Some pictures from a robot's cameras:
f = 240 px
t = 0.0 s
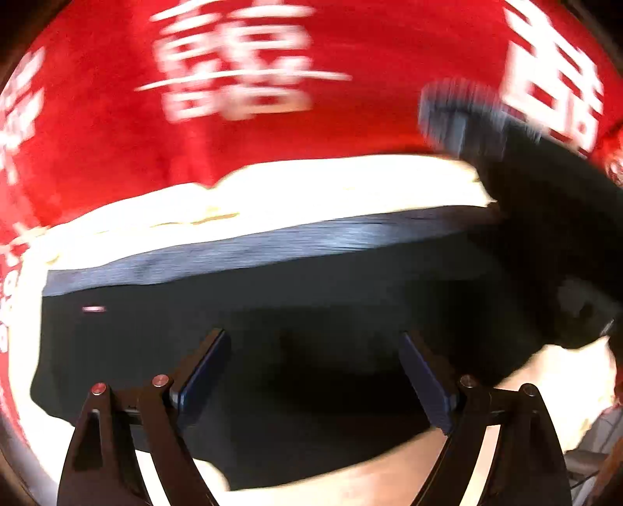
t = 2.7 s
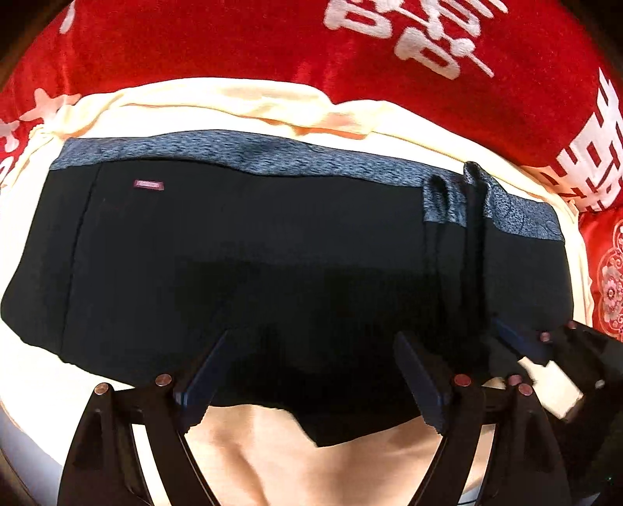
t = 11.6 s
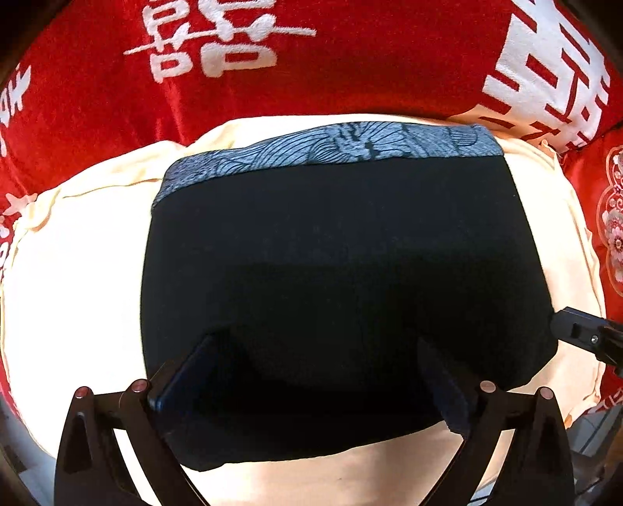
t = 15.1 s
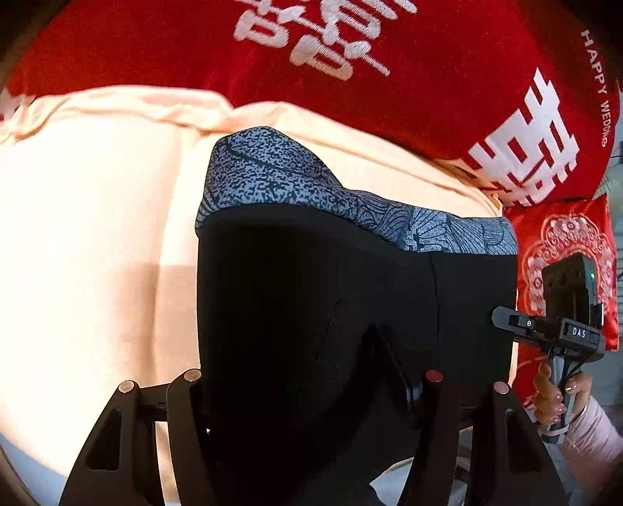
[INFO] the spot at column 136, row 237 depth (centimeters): 17.0
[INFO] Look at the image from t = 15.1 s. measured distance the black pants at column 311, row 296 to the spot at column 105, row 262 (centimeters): 18.7
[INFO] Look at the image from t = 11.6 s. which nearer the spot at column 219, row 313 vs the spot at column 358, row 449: spot at column 219, row 313
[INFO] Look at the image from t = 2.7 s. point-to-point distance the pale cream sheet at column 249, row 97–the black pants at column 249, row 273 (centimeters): 16.3
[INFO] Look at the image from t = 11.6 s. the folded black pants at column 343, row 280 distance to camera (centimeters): 10.8
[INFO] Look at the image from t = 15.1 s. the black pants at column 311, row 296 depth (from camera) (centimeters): 8.6
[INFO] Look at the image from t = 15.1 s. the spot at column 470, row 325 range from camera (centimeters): 13.8
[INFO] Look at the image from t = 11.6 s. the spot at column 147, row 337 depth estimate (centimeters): 10.6
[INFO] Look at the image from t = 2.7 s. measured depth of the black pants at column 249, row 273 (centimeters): 14.1
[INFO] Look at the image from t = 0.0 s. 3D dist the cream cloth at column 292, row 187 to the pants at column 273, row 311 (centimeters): 13.2
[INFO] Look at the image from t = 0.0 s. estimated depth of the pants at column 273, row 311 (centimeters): 18.3
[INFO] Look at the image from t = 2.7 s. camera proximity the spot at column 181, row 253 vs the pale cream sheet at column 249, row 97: spot at column 181, row 253
